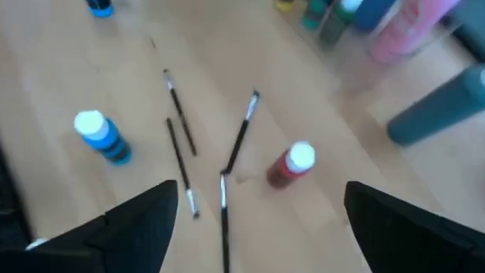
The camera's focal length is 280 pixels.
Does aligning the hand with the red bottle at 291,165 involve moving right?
yes
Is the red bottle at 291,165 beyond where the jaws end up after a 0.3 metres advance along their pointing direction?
no
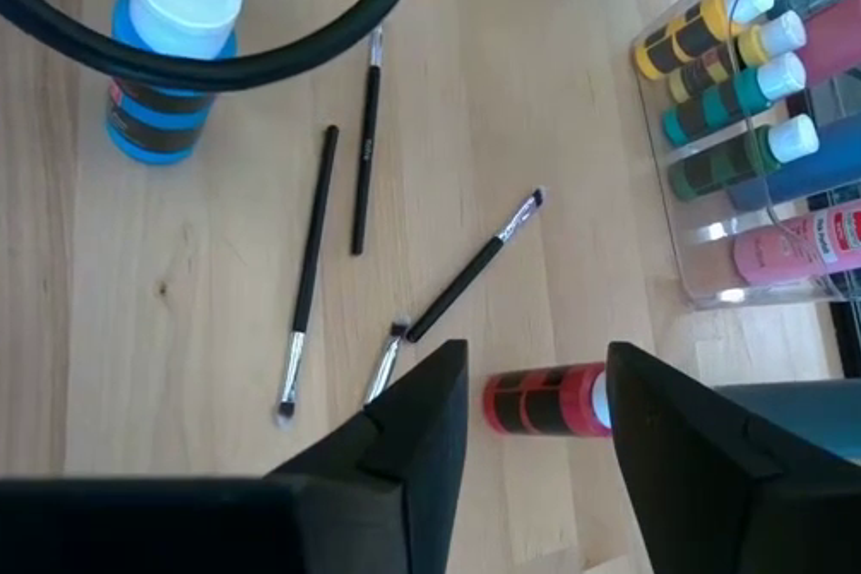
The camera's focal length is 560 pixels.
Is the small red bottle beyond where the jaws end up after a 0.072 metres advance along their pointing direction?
yes
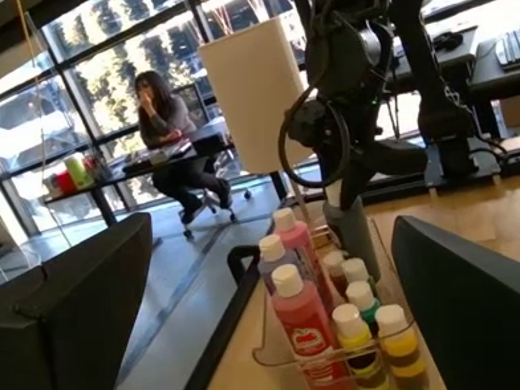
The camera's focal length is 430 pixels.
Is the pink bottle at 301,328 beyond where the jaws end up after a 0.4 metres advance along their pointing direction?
no
